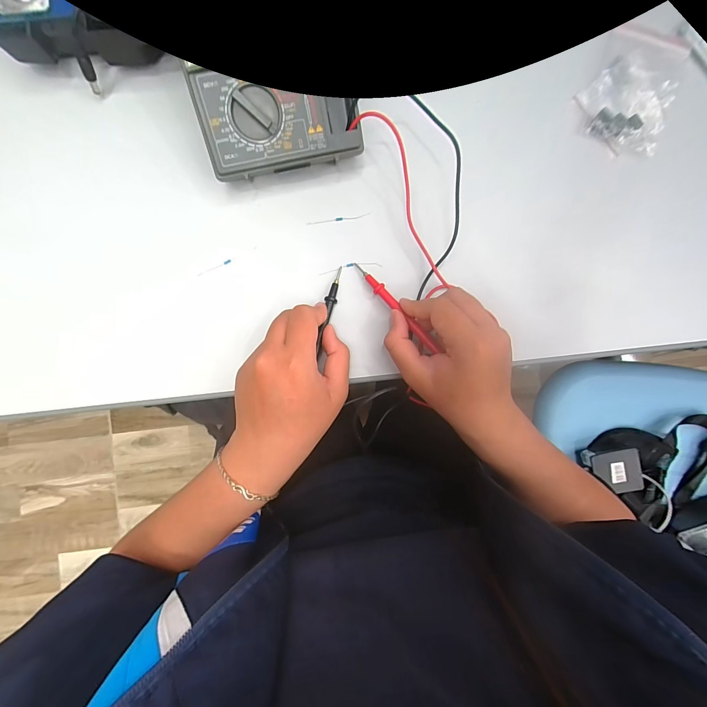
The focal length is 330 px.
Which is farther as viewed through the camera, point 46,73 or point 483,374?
point 46,73

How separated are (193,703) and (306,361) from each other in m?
0.169

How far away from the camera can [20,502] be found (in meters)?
0.862

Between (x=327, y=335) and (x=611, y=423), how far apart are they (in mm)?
560

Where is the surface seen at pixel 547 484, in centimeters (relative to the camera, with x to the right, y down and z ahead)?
(15.7, 10.6, 26.5)

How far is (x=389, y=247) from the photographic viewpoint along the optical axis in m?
0.293

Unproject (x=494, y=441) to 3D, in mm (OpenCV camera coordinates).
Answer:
(109, 68, 253)

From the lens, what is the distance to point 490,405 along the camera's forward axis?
0.241 metres

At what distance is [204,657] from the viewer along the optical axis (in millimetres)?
151

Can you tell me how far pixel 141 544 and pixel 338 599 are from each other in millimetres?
171

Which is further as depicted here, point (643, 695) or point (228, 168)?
point (228, 168)

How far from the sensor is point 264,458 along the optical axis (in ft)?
0.760

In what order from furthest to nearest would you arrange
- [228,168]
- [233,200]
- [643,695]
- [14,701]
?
[233,200] → [228,168] → [14,701] → [643,695]

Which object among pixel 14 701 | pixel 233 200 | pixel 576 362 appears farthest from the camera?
pixel 576 362

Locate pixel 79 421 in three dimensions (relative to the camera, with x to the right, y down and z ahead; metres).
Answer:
(-0.742, 0.184, 0.884)

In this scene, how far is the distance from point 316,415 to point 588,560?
0.173m

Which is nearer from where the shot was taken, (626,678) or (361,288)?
(626,678)

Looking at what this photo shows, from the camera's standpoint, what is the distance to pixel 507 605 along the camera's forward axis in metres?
0.174

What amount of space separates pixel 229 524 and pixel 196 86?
12.80 inches

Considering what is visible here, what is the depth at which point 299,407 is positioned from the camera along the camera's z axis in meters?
0.228

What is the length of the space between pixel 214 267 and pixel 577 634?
335 millimetres

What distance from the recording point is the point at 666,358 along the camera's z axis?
0.891 metres

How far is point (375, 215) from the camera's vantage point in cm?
29.2
